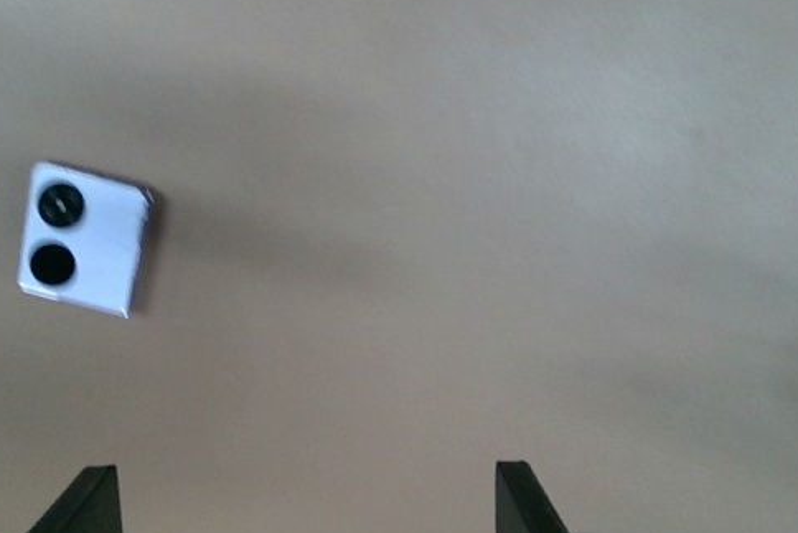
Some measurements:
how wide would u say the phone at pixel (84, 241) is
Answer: roughly 77 millimetres
